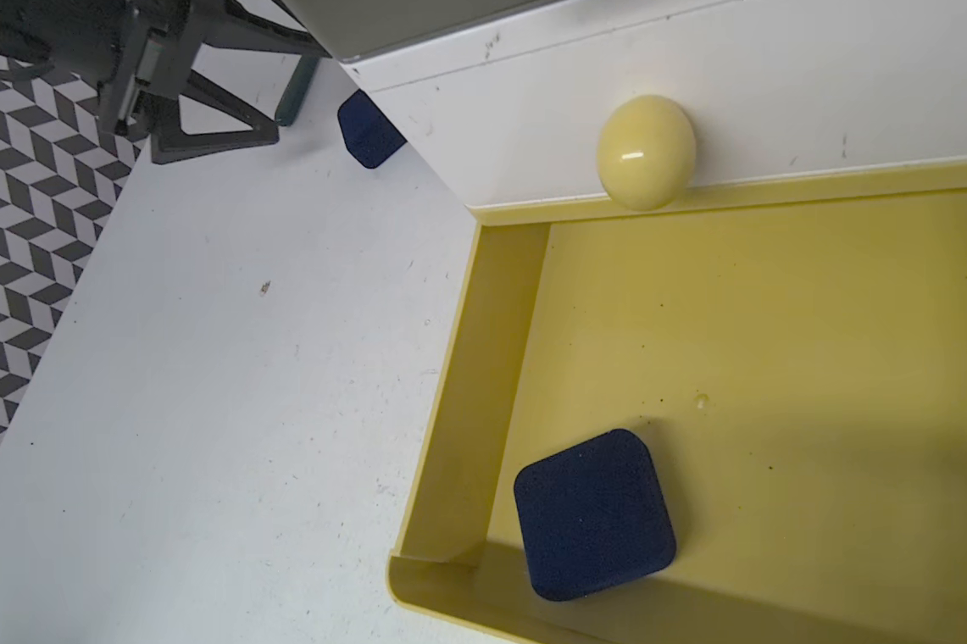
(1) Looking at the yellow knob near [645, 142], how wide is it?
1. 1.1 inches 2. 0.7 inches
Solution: 1. 1.1 inches
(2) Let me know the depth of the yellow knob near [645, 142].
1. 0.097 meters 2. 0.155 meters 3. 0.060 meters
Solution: 2. 0.155 meters
